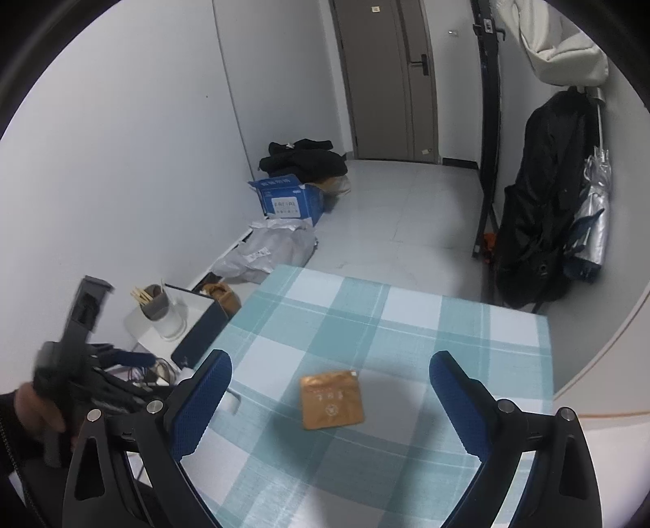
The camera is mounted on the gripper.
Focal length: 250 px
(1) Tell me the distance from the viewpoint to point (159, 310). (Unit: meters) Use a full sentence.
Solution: In this image, the depth of point (159, 310) is roughly 0.626 meters.
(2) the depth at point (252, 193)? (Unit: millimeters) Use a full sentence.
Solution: Measured from the camera, point (252, 193) is 1173 millimeters away.
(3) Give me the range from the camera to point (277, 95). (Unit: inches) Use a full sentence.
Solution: From the lens, point (277, 95) is about 44.7 inches away.
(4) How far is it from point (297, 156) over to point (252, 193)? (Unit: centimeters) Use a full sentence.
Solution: The distance from point (297, 156) to point (252, 193) is 31.1 centimeters.
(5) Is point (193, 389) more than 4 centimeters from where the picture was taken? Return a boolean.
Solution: true
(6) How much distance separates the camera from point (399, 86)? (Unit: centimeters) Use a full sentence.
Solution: The range from the camera to point (399, 86) is 155.5 centimeters.
